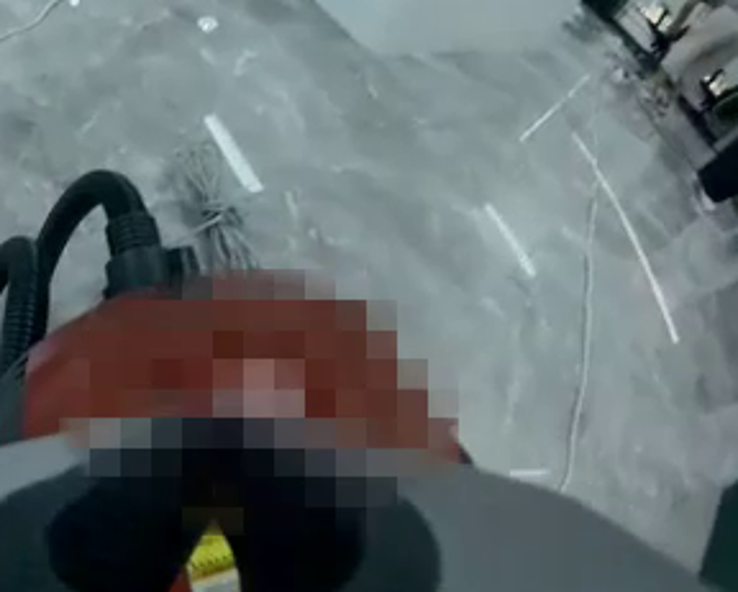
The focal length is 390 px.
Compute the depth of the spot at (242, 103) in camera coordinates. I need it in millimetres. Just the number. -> 735
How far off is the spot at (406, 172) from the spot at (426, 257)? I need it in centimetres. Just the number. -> 21.8
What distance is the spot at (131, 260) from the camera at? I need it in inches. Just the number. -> 9.9
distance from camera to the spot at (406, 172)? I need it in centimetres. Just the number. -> 90.8
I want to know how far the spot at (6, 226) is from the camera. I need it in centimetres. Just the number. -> 40.7
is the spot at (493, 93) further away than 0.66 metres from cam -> Yep
